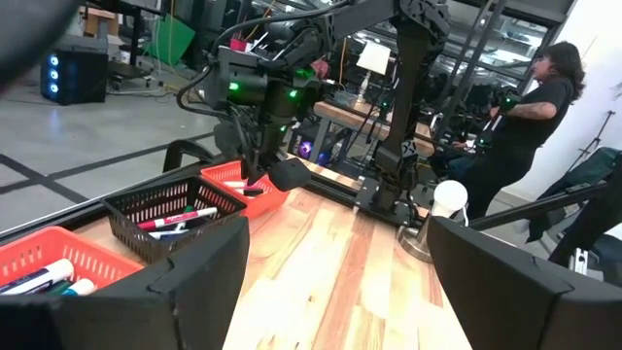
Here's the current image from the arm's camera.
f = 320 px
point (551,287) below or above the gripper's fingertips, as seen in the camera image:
below
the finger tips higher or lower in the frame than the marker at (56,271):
higher
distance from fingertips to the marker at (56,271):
31.8 cm
